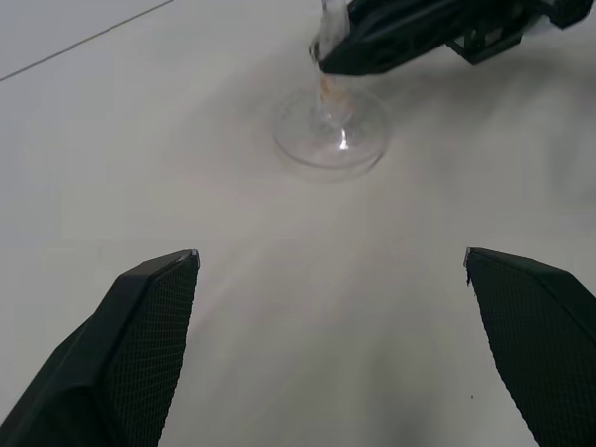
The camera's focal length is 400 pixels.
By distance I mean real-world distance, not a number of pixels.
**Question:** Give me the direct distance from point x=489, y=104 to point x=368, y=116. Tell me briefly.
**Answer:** The distance of point x=489, y=104 from point x=368, y=116 is about 7.8cm.

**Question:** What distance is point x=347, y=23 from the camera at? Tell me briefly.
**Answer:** Point x=347, y=23 appears at a camera distance of 15.5cm.

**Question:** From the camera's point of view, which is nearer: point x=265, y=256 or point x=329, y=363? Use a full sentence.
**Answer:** Weighing point x=265, y=256 against point x=329, y=363 for camera distance, the nearer is point x=329, y=363.

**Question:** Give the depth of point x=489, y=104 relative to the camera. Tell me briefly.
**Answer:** The image puts point x=489, y=104 at a depth of 24.3cm.

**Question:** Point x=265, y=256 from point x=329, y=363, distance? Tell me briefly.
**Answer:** Point x=329, y=363 lies at a distance from point x=265, y=256 of about 5.7cm.

